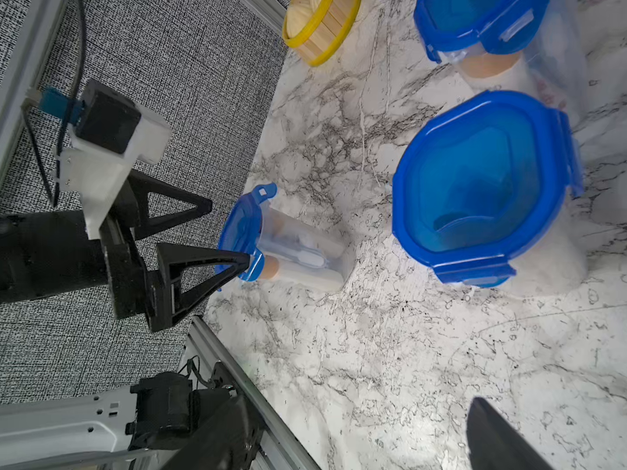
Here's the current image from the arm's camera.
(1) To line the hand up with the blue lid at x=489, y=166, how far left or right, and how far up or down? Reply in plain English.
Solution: In the plane at right angles to the fingers, the tool must move to align with the blue lid at x=489, y=166 by 0.061 meters to the right and 0.058 meters up.
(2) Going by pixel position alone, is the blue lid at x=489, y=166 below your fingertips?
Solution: No.
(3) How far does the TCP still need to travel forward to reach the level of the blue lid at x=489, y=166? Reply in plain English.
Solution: Moving straight along its axis, the tool tip reaches the level of the blue lid at x=489, y=166 after 0.079 meters.
